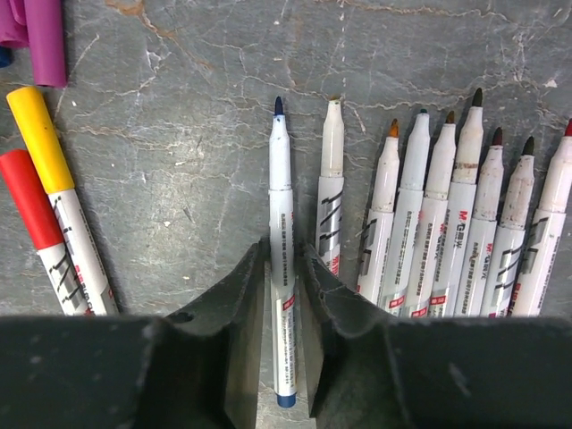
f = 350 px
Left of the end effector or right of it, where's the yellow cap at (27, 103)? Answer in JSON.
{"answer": "left"}
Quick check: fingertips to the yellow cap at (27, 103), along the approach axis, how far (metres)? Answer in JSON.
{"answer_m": 0.039}
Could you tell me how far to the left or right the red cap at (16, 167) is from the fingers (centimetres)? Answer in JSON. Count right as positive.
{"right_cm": -10.8}
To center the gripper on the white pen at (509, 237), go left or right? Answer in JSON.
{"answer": "right"}
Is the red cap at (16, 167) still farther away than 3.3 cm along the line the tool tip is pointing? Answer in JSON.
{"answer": false}
